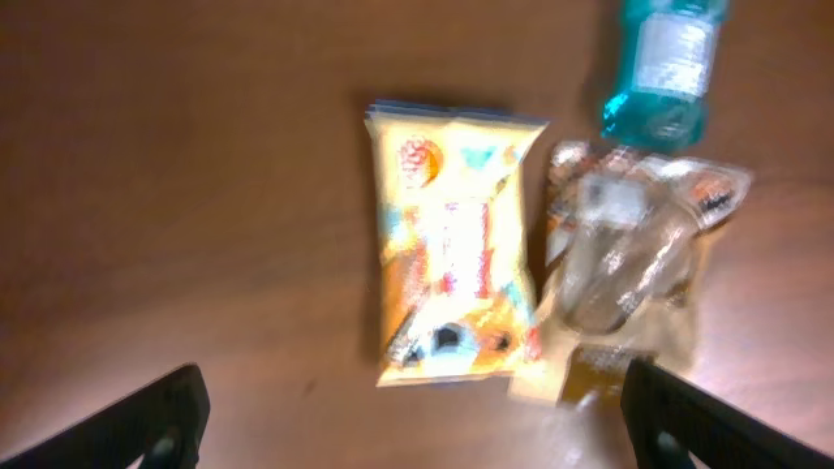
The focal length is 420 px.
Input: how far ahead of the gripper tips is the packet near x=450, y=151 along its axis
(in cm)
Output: 24.2
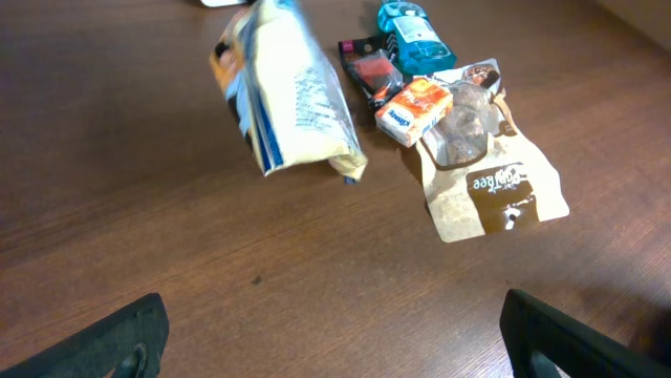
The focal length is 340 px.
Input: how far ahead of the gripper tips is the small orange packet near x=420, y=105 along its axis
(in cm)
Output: 30.8
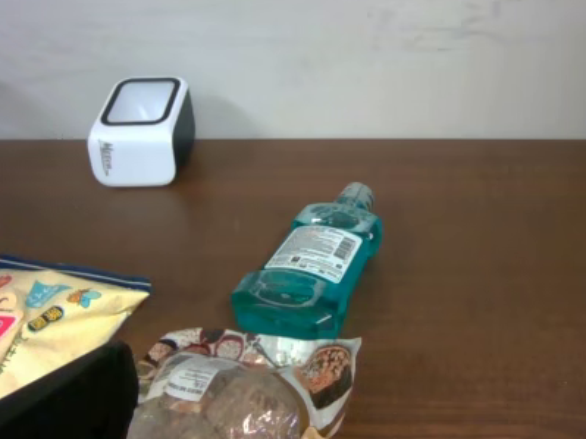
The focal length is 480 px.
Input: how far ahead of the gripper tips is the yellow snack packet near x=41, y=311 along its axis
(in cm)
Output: 16.7
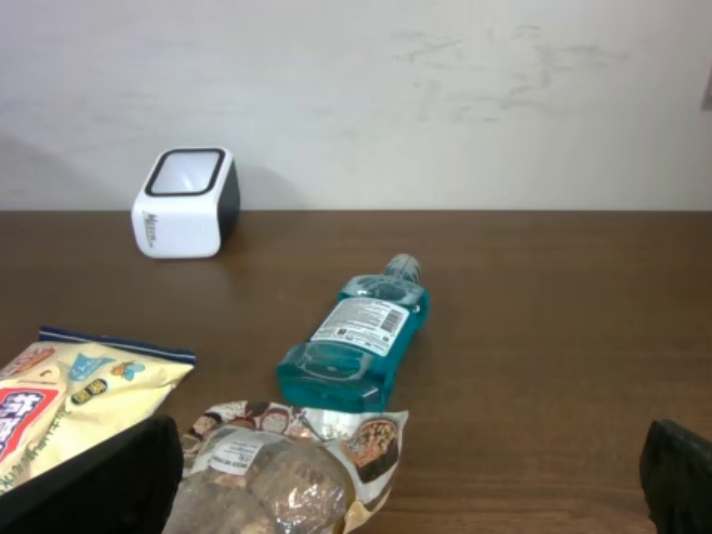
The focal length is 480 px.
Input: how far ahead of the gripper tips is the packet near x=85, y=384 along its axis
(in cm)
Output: 16.7
